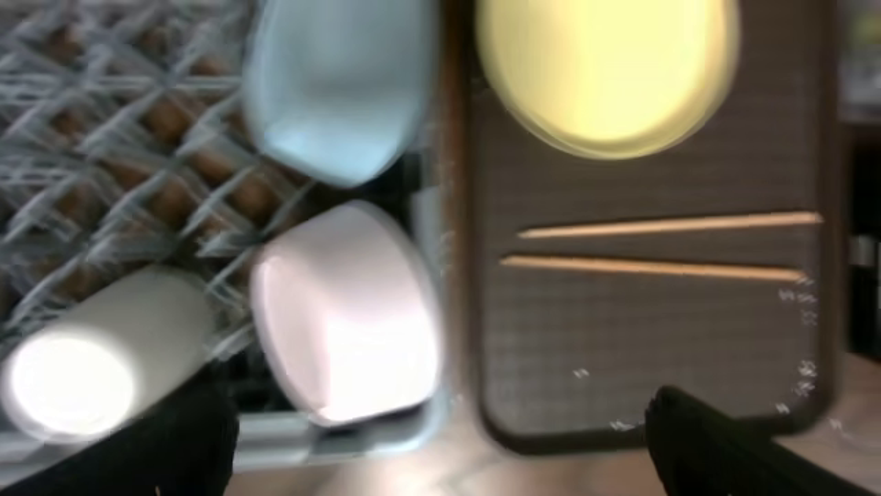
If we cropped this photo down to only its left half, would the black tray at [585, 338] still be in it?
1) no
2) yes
1)
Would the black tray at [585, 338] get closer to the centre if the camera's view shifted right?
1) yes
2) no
1)
